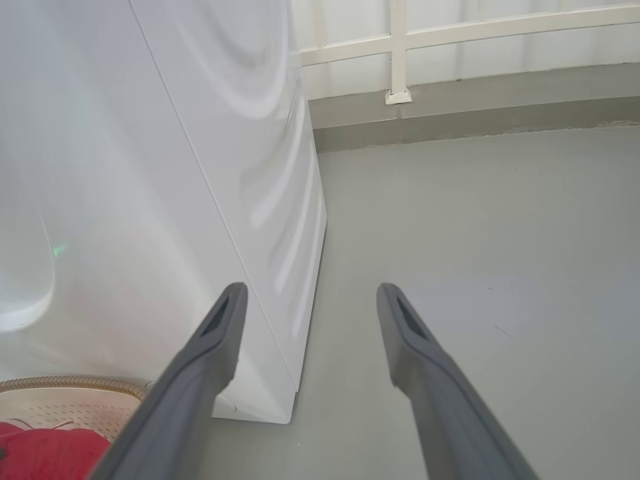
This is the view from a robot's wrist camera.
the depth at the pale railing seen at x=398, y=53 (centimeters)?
79.7 centimeters

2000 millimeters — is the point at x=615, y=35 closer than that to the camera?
Yes

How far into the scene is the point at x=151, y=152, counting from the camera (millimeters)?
161 millimeters

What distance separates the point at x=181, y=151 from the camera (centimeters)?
18.7 centimeters

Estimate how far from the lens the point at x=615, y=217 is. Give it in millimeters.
582 millimeters

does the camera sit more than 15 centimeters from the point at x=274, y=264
Yes

